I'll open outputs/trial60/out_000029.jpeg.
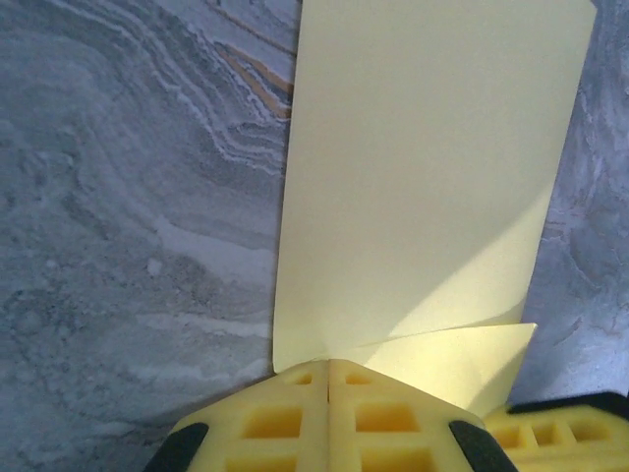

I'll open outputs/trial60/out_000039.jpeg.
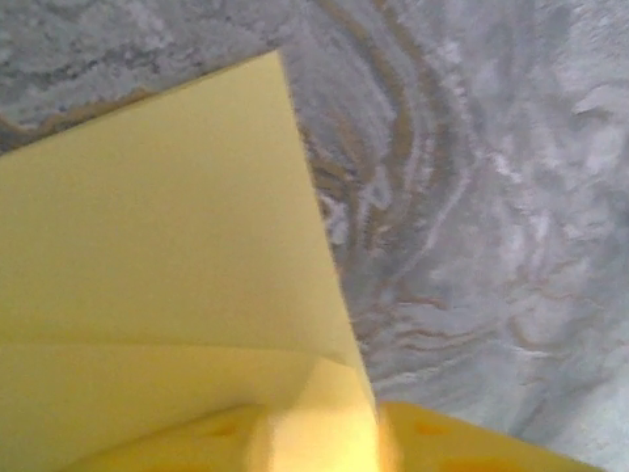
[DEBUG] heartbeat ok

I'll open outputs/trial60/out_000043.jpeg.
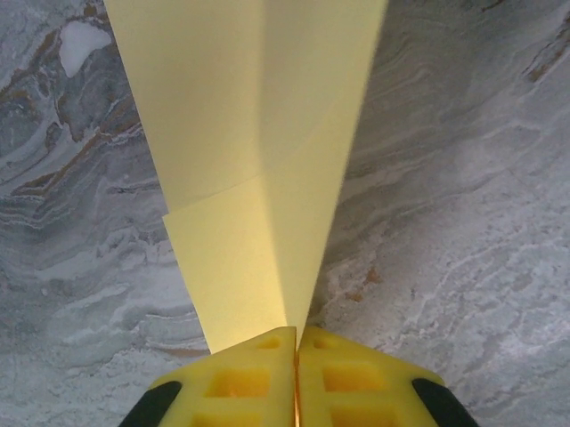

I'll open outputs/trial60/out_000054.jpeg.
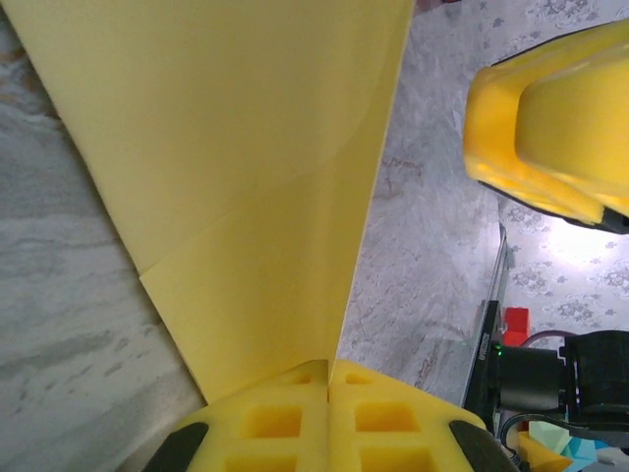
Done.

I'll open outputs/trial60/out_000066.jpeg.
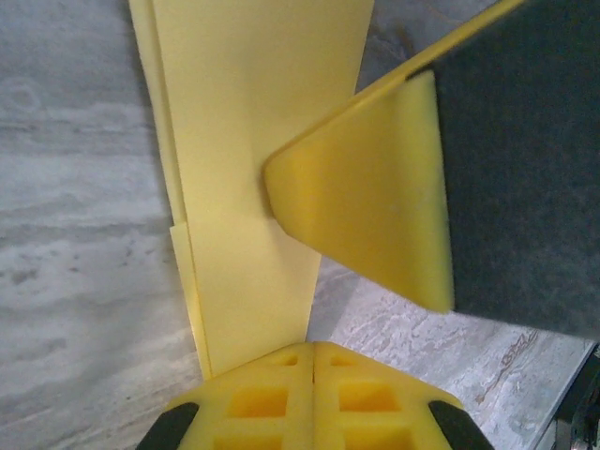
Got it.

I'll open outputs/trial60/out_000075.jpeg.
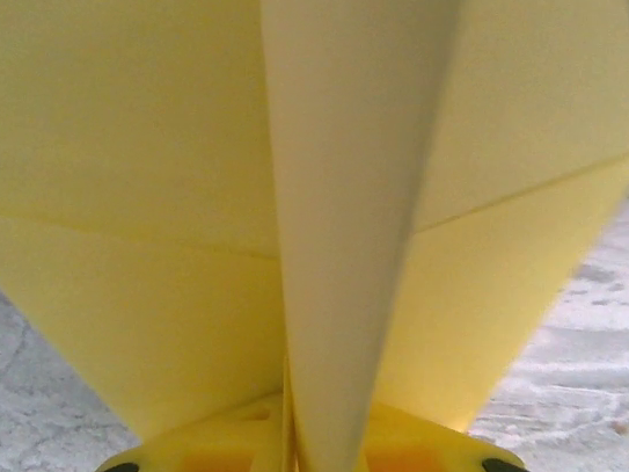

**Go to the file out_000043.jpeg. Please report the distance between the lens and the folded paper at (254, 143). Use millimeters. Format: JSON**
{"result_mm": 104}

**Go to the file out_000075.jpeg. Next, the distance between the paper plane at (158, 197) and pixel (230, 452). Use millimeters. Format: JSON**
{"result_mm": 43}

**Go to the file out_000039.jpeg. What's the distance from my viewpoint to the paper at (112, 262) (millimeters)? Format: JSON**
{"result_mm": 69}

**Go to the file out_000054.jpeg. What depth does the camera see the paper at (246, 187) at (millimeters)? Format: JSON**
{"result_mm": 93}

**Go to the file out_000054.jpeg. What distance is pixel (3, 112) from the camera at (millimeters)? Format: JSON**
{"result_mm": 53}

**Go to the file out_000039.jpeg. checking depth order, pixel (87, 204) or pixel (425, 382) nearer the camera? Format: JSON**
{"result": "pixel (87, 204)"}

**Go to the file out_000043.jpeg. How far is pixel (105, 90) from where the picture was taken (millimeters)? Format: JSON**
{"result_mm": 121}

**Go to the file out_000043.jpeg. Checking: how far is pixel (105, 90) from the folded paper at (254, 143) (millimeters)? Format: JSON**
{"result_mm": 60}

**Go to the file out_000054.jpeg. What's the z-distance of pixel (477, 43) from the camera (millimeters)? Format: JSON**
{"result_mm": 448}

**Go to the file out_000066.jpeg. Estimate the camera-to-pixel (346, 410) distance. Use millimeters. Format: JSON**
{"result_mm": 72}

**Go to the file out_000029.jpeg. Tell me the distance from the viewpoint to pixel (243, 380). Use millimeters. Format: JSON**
{"result_mm": 82}

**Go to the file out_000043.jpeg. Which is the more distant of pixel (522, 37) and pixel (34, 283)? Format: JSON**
{"result": "pixel (34, 283)"}

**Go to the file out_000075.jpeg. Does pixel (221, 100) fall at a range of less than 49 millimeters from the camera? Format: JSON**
{"result": false}

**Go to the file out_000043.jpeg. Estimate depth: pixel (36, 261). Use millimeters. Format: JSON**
{"result_mm": 127}

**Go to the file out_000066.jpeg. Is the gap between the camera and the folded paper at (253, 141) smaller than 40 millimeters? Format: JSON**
{"result": false}

